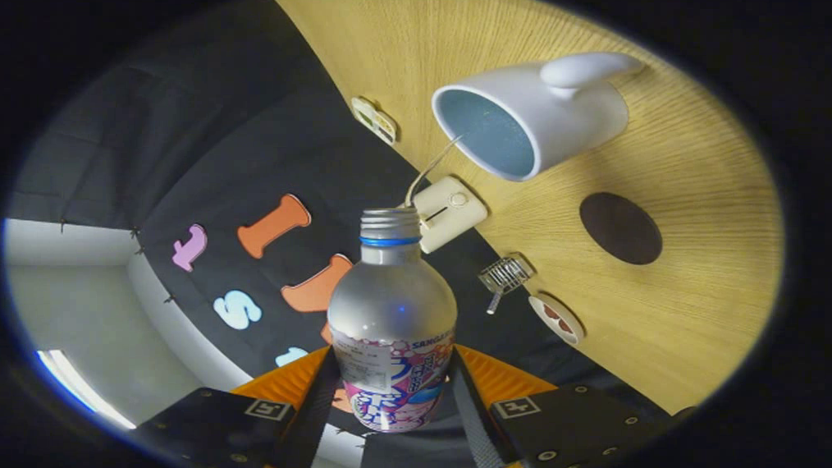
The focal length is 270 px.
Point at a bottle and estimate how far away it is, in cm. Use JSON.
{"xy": [390, 309], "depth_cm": 10.4}
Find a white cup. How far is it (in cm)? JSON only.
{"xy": [537, 111], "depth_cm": 7.3}
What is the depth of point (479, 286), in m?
0.859
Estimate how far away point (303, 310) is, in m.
0.895
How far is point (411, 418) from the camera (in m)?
0.121
